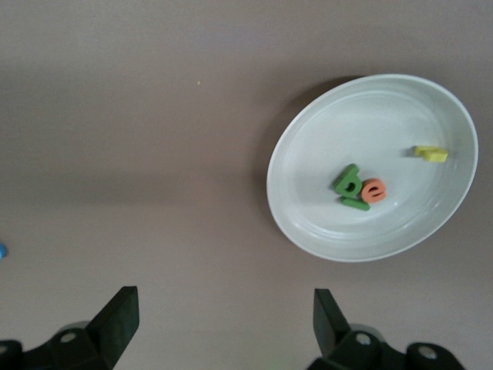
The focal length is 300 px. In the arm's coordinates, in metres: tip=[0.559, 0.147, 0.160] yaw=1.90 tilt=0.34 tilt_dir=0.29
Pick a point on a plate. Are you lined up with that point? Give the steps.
Plate: at (368, 122)
Spot straight below the gripper: (238, 174)
Gap right in the picture ≈ 0.123 m
Gap up in the picture ≈ 0.056 m
Picture right, in the arm's axes = (cos(yaw), sin(yaw)) = (cos(1.90), sin(1.90)) = (-0.323, 0.946)
Picture up, in the arm's axes = (-sin(yaw), cos(yaw)) = (-0.946, -0.323)
Move = gap right · picture right + gap up · picture up = 0.123 · (-0.323, 0.946) + 0.056 · (-0.946, -0.323) = (-0.093, 0.098) m
New position = tip + move = (0.559, 0.147) + (-0.093, 0.098) = (0.466, 0.245) m
Length of the move = √((-0.093)² + 0.098²) = 0.135 m
Lined up (within 0.02 m)? 0.135 ≥ 0.02, so no
